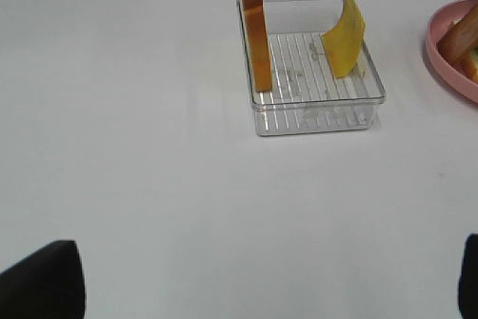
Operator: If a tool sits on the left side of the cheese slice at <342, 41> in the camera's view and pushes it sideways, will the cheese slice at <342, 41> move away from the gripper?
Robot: yes
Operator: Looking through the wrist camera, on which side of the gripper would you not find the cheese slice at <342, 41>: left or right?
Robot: left
